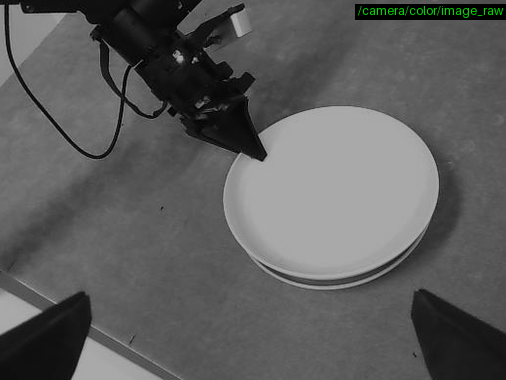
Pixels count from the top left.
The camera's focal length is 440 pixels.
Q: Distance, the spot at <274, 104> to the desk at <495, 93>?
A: 24.9 centimetres
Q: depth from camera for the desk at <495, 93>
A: 47.5 centimetres
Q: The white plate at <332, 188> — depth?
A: 45.4 centimetres
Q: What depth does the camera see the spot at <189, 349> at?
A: 42.7 centimetres
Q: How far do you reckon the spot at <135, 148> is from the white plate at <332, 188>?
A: 29.2 centimetres
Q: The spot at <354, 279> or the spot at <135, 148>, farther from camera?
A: the spot at <135, 148>
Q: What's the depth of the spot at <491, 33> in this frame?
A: 52.0 centimetres
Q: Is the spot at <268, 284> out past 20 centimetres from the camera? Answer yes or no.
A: yes
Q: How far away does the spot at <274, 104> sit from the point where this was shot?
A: 56.8 centimetres
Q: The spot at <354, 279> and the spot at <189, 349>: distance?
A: 17.4 centimetres
